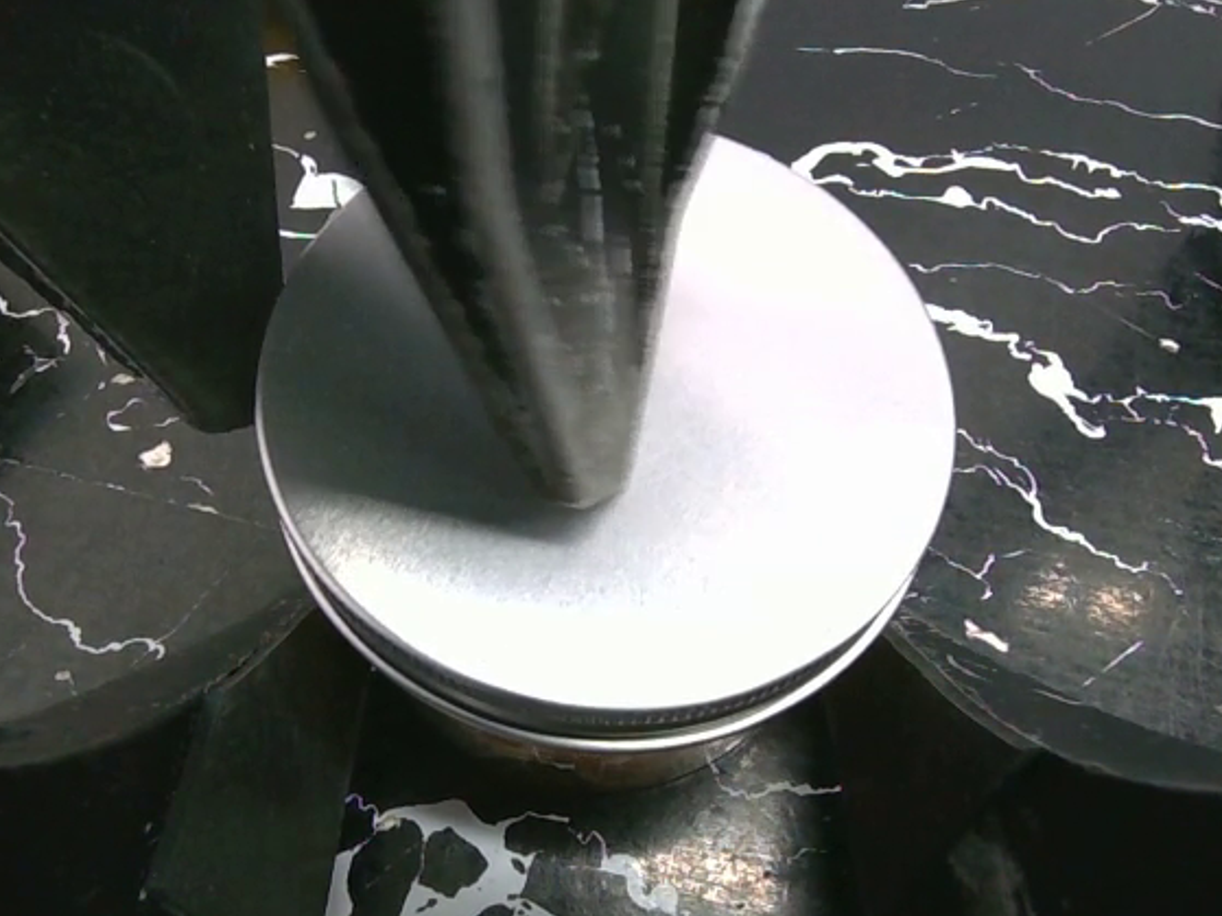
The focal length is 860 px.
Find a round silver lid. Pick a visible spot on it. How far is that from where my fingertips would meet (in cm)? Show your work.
Where the fingertips would meet: pixel (604, 595), depth ≈ 14.9 cm
Round silver lid: pixel (774, 519), depth ≈ 9.2 cm
Forward = object depth - fingertip depth = 9.2 - 14.9 = -5.7 cm
Right of the fingertips ≈ 1.9 cm
Down from the fingertips ≈ -1.6 cm
Distance = √(forward² + right² + down²) = √((-5.7)² + 1.9² + (-1.6)²) = 6.2 cm
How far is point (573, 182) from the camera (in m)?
0.061
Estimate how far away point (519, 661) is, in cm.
8.4
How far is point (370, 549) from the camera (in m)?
0.088
